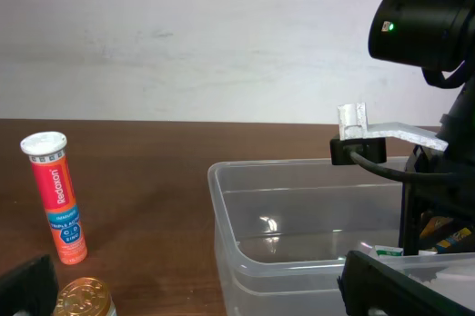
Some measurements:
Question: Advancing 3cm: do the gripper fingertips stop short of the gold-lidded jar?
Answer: yes

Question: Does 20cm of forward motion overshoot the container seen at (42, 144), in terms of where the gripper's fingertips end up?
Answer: yes

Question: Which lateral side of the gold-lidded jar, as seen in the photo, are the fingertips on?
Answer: right

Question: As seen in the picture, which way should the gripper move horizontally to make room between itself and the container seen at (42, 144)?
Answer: right

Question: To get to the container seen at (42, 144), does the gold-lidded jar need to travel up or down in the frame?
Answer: up

